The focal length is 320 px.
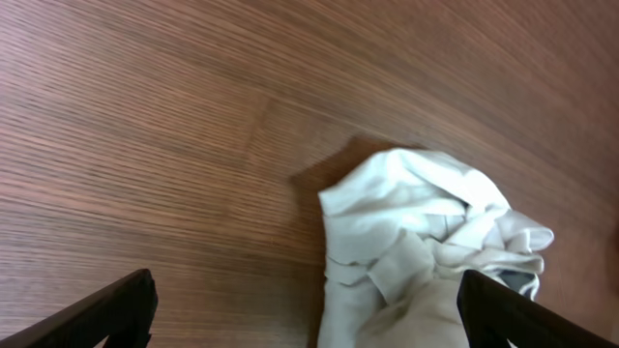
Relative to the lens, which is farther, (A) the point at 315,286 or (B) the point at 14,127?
(A) the point at 315,286

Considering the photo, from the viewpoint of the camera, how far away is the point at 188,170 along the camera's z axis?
0.613 ft

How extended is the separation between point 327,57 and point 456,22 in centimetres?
11.7

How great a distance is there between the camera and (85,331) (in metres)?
0.067

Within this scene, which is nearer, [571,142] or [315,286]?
[315,286]

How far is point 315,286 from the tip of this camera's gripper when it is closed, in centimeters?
15.4

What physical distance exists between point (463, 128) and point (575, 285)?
30.9 centimetres

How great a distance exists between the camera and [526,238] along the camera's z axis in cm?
24.3

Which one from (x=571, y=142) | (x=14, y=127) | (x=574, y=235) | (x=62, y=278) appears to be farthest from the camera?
(x=574, y=235)

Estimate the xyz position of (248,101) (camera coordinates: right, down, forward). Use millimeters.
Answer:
(-38, -45, 192)

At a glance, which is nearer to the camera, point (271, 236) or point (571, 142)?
point (271, 236)

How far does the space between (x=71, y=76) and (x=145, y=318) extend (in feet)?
0.440

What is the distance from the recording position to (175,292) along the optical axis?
7.82 inches

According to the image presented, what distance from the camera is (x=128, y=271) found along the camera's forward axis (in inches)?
7.28

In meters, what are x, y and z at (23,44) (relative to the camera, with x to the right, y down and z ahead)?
(-0.135, -0.061, 0.147)

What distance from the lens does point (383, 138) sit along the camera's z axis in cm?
23.7

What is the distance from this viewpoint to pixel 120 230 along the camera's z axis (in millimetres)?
179

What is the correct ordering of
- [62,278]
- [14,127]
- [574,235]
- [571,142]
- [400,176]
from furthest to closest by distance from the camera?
[574,235] → [571,142] → [400,176] → [62,278] → [14,127]

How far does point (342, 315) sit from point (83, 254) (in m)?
0.167

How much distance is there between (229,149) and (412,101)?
14.2cm

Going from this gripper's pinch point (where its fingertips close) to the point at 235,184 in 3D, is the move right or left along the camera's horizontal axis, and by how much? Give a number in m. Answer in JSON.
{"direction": "left", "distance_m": 0.047}

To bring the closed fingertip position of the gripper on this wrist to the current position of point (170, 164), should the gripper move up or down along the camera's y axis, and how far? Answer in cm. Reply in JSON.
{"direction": "up", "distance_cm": 4.0}

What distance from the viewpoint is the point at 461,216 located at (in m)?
0.239

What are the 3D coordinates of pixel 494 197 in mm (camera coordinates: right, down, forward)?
(144, 18, 244)

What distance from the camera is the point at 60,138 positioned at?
0.159 metres

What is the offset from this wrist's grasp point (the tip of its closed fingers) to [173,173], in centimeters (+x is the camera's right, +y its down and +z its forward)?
(-7.9, -3.5, 8.9)

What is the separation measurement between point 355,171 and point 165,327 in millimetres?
162
